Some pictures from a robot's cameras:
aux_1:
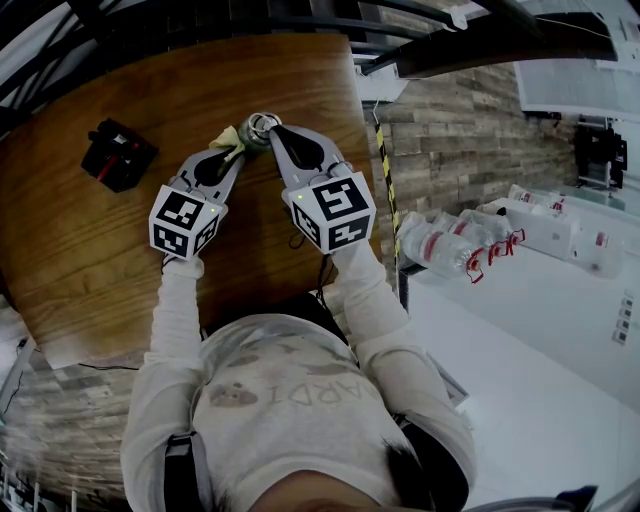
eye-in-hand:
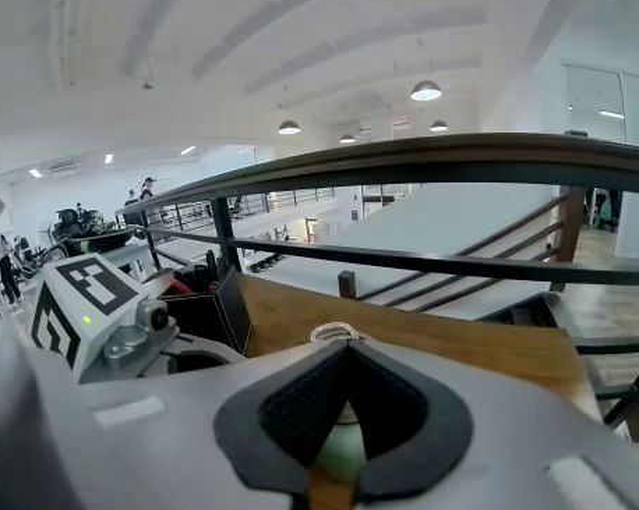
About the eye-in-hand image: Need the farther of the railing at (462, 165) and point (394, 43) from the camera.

Point (394, 43).

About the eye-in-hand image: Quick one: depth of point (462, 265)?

0.3 m.

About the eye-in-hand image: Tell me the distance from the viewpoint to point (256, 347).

0.3 m.

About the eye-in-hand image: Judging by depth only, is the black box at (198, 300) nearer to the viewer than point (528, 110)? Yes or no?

Yes.

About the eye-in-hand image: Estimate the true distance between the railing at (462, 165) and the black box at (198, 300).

0.4 m.

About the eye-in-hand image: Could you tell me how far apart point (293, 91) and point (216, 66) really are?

2.0 m.

